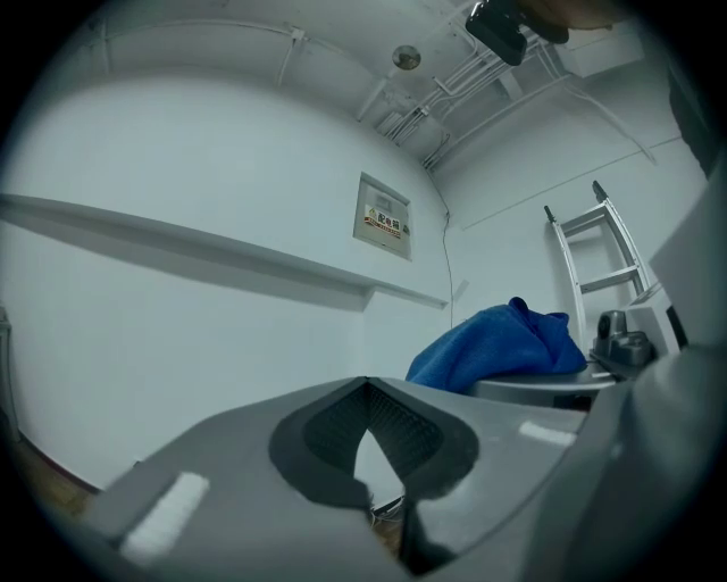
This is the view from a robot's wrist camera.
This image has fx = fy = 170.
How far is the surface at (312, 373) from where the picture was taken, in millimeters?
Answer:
796
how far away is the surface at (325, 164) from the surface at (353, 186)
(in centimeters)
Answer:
22.7
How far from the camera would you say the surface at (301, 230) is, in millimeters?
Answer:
731
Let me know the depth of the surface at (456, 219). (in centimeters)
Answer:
142.7
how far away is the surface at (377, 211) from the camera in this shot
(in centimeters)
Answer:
109.9
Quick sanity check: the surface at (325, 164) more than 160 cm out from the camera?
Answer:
nope
